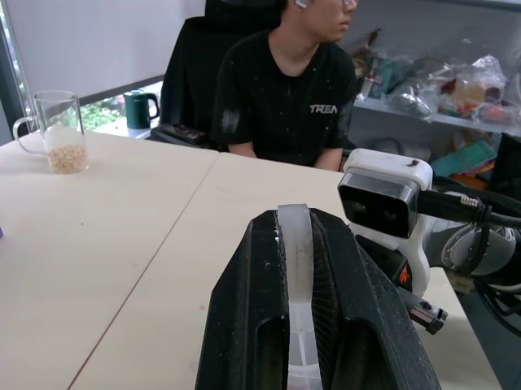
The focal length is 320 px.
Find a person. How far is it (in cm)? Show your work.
Location: (285, 97)
Edge pixels: (221, 65), (358, 87)
Size in pixels = √((358 − 221)² + (87 − 65)²) = 139 px
True size ≈ 41.0 cm
Distance = focal length × true size ÷ size in pixels = 320 × 41.0 ÷ 139 = 94.4 cm
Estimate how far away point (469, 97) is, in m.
1.288
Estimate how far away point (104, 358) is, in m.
0.275
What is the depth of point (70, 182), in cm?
51.0
